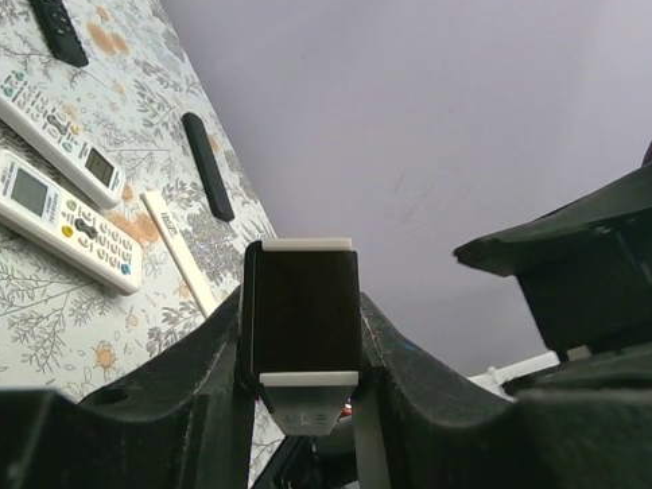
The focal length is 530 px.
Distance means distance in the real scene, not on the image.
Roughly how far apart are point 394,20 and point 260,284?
0.77 m

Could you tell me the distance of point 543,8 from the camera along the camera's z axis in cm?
73.2

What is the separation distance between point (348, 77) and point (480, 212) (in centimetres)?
28.3

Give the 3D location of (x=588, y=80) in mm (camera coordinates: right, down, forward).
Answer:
(359, -225, 727)

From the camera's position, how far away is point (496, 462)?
0.04 m

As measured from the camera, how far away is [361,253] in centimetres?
82.2

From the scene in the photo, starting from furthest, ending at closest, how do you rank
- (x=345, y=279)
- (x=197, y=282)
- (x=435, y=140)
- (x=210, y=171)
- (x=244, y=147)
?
(x=244, y=147) > (x=435, y=140) > (x=210, y=171) > (x=197, y=282) > (x=345, y=279)

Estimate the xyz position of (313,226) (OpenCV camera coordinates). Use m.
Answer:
(-0.021, -0.028, 0.837)

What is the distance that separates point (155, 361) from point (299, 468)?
478mm

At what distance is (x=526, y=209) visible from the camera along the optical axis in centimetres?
76.1

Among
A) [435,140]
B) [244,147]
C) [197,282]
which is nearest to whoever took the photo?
[197,282]

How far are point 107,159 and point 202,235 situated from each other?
0.16 meters

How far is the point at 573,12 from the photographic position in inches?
28.49

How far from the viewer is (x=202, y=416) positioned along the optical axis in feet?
0.22

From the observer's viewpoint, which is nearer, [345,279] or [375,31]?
[345,279]

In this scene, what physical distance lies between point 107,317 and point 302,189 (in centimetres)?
49.4

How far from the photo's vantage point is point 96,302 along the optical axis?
14.66 inches

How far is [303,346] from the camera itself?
99mm

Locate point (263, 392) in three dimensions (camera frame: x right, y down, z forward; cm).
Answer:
(-1.2, 2.9, 10.2)

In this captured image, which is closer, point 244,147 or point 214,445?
point 214,445

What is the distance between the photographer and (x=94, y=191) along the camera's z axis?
40.2 cm

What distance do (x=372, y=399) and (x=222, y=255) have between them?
21.05 inches

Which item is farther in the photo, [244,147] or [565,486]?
[244,147]
